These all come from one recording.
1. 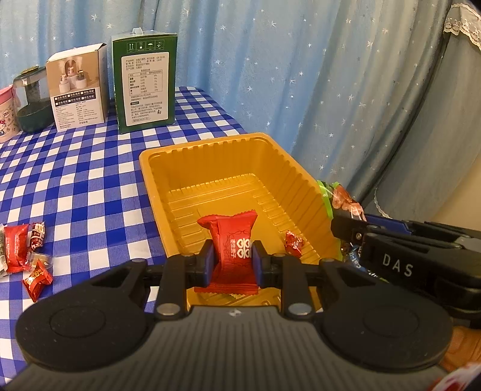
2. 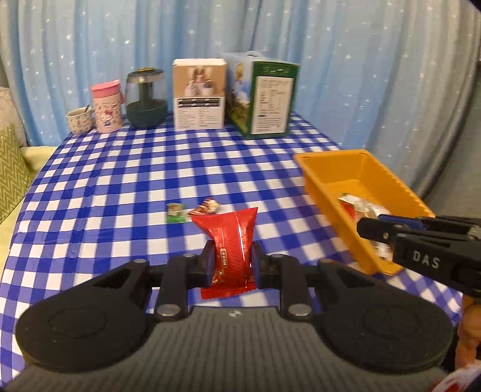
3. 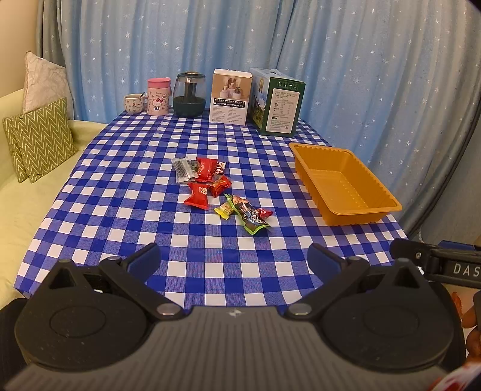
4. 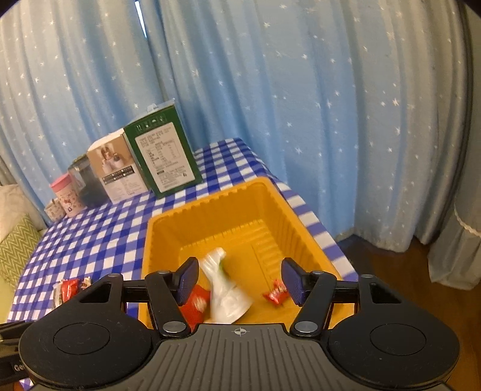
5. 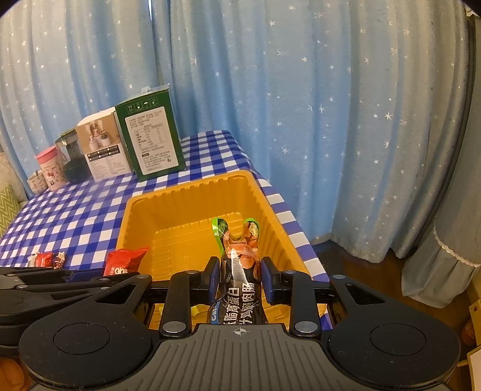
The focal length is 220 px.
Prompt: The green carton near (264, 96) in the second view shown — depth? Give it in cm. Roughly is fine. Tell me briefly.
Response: Roughly 51 cm from the viewpoint.

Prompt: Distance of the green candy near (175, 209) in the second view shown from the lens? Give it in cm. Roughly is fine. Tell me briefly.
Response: 35 cm.

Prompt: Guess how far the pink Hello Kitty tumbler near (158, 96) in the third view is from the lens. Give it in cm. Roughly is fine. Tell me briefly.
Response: Looks like 76 cm.

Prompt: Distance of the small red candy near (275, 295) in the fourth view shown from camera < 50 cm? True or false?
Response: True.

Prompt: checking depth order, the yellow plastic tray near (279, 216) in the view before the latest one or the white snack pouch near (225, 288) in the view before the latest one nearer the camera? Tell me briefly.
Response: Looks like the white snack pouch.

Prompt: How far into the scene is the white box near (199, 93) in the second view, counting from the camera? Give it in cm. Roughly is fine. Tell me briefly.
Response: 54 cm.

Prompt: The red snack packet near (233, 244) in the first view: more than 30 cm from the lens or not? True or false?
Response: False.

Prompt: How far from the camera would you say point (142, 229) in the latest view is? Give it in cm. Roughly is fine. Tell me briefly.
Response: 34 cm.

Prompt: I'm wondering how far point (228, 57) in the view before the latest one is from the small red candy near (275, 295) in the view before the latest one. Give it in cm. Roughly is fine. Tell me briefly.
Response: Around 73 cm.

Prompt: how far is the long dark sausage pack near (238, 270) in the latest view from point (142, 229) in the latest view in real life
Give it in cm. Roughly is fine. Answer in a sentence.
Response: They're about 26 cm apart.

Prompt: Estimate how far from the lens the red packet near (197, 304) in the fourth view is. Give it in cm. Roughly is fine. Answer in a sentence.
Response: The red packet near (197, 304) in the fourth view sits about 25 cm away.

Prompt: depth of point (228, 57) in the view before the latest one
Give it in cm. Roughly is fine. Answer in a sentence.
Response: It's about 64 cm away.

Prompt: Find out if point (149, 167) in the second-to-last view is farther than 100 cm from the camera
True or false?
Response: False.

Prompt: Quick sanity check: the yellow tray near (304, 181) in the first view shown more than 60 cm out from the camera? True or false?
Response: False.

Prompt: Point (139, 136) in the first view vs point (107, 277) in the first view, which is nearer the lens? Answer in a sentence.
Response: Point (107, 277) in the first view is nearer the lens.

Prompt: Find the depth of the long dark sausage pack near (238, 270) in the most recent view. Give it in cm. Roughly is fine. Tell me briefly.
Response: About 13 cm from the camera.

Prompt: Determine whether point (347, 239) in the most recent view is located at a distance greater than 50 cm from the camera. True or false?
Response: True.

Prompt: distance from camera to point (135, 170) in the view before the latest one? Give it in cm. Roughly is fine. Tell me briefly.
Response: Somewhere near 57 cm.

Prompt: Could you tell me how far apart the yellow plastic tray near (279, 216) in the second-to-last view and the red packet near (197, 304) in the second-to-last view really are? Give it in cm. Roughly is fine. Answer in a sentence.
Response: I'd say 16 cm.

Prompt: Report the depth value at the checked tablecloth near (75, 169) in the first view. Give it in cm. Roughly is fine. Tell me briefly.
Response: 33 cm from the camera.

